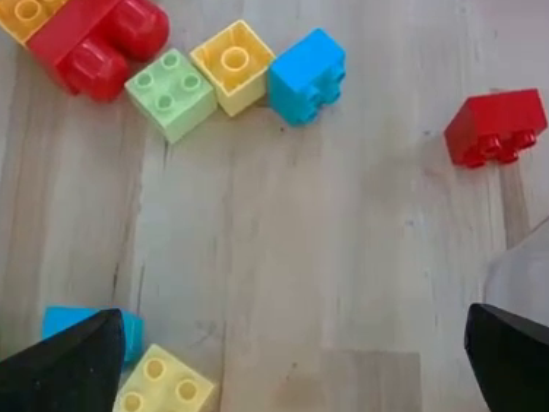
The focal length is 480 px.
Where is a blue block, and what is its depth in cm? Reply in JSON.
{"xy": [307, 73], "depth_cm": 21.5}
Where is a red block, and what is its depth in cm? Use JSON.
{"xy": [495, 127], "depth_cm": 20.6}
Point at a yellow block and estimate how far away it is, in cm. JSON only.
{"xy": [162, 395], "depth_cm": 19.2}
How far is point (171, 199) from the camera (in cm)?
23.4
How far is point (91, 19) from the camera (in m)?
0.228
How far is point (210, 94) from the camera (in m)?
0.230
